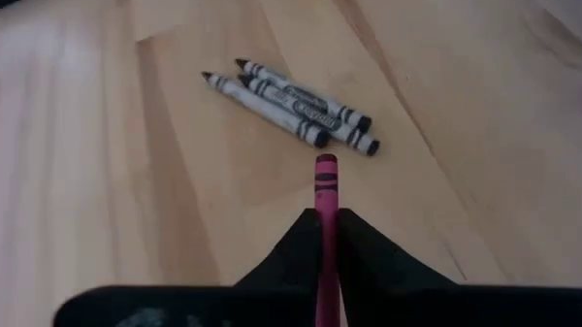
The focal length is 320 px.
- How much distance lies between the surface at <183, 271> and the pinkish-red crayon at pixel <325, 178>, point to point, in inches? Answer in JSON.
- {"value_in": 3.3}
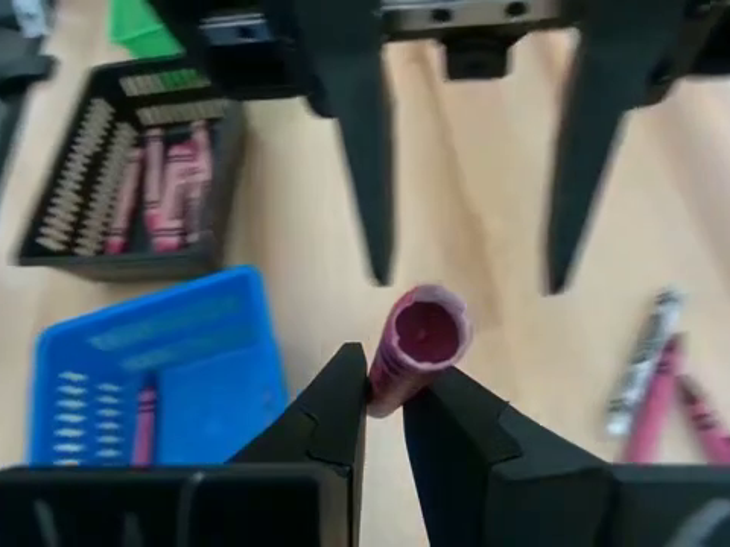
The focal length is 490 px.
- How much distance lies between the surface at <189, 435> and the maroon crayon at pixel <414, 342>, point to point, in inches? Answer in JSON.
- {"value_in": 8.8}
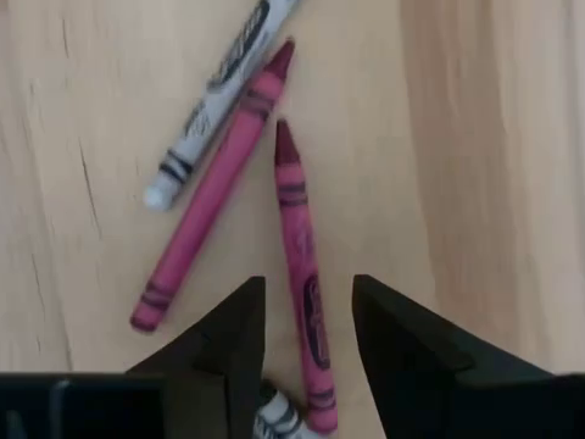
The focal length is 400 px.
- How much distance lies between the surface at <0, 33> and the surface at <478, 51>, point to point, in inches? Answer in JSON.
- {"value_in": 5.4}
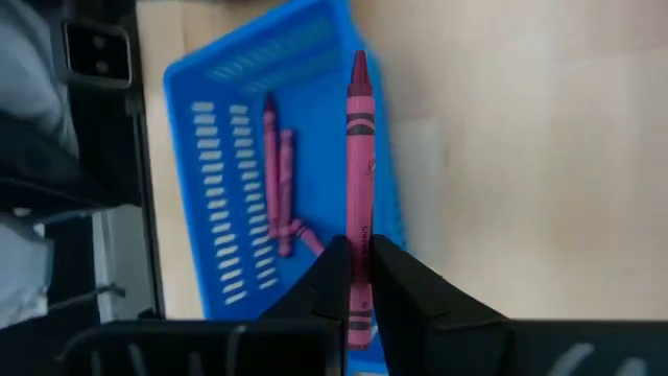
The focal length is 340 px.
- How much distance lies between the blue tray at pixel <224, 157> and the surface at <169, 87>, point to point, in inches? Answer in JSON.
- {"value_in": 1.8}
